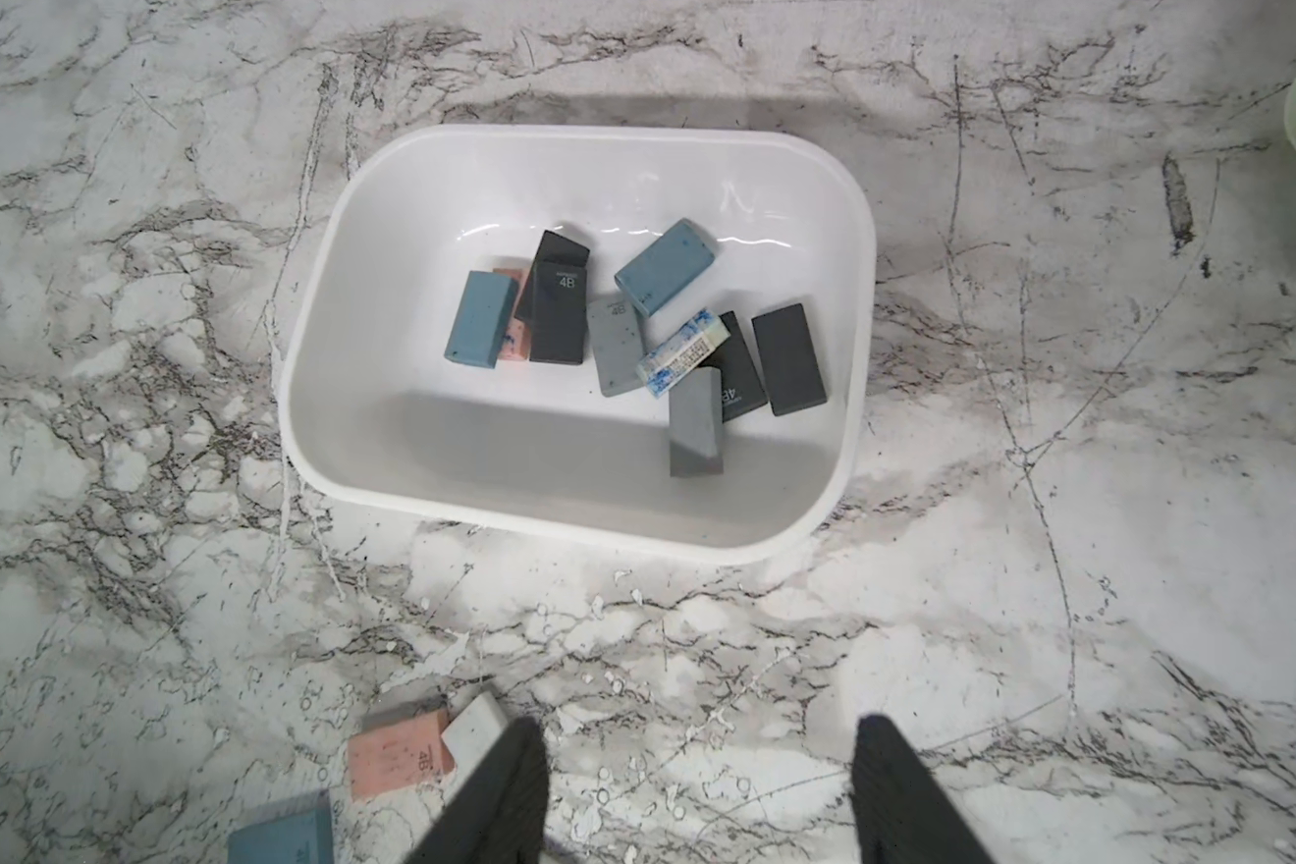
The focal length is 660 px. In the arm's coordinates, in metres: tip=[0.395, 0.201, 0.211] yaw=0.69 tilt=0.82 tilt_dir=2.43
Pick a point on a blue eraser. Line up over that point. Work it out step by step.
Blue eraser: at (678, 255)
Going straight down, the gripper lands at: (790, 685)
Gap right in the image: about -0.047 m
Gap up in the image: about 0.183 m
Image right, in the arm's axes = (cos(yaw), sin(yaw)) = (cos(0.69), sin(0.69)) = (0.771, 0.637)
Image up, in the arm's axes = (-sin(yaw), cos(yaw)) = (-0.637, 0.771)
Move = gap right * image right + gap up * image up = -0.047 * (0.771, 0.637) + 0.183 * (-0.637, 0.771) = (-0.153, 0.111) m
New position = tip + move = (0.395, 0.201) + (-0.153, 0.111) = (0.242, 0.312) m
Distance to move = sqrt((-0.153)^2 + 0.111^2) = 0.189 m
Lined up already (within 0.02 m)? 0.189 >= 0.02, so no
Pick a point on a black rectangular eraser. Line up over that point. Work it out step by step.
Black rectangular eraser: at (783, 334)
Going straight down, the gripper lands at: (790, 685)
Gap right in the image: about 0.002 m
Gap up in the image: about 0.142 m
Image right, in the arm's axes = (cos(yaw), sin(yaw)) = (cos(0.69), sin(0.69)) = (0.771, 0.637)
Image up, in the arm's axes = (-sin(yaw), cos(yaw)) = (-0.637, 0.771)
Move = gap right * image right + gap up * image up = 0.002 * (0.771, 0.637) + 0.142 * (-0.637, 0.771) = (-0.089, 0.111) m
New position = tip + move = (0.395, 0.201) + (-0.089, 0.111) = (0.306, 0.312) m
Distance to move = sqrt((-0.089)^2 + 0.111^2) = 0.142 m
Lined up already (within 0.02 m)? 0.142 >= 0.02, so no
